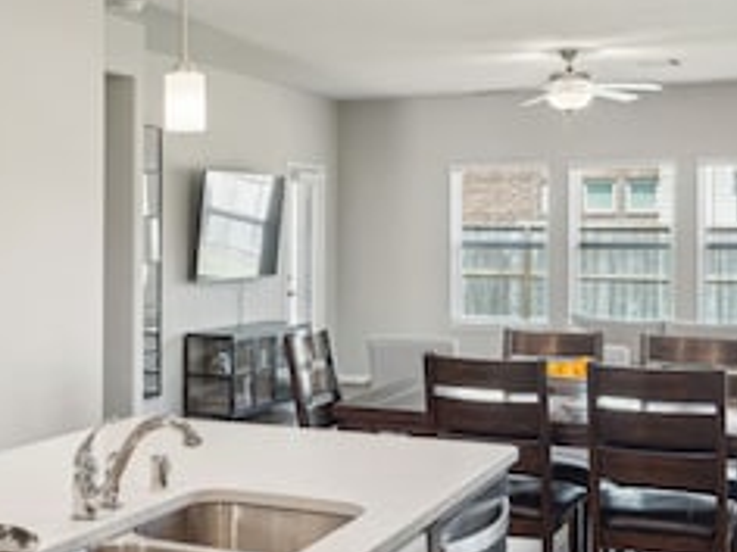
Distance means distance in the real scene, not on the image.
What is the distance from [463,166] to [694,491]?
753 cm

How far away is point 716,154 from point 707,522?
276 inches

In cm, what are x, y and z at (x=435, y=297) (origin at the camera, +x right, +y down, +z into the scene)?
(59, 19, 1180)

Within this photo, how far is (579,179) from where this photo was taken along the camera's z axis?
1145 centimetres

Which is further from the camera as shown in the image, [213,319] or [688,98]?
[688,98]

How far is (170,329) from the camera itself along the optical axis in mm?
8667

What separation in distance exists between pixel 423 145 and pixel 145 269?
178 inches

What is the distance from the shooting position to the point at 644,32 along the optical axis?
8.00m

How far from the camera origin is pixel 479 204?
1176 cm

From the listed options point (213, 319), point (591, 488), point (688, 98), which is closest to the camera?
point (591, 488)

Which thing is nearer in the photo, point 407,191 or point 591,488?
point 591,488

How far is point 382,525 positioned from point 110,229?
5.30 m

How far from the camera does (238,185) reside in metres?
9.21

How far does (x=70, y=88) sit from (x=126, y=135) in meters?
1.45

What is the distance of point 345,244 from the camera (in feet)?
39.4

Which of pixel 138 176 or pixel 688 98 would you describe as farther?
pixel 688 98

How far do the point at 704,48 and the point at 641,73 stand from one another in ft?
4.55

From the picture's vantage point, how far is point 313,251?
11.5 meters

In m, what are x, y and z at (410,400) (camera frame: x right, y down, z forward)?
(0.15, 0.50, 5.14)

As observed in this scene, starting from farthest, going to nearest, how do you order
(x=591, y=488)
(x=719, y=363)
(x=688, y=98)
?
(x=688, y=98) → (x=719, y=363) → (x=591, y=488)

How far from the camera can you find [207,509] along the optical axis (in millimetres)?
2539

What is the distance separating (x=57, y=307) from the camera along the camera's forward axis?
225 inches

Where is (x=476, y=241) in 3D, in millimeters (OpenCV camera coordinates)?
(953, -324, 11784)
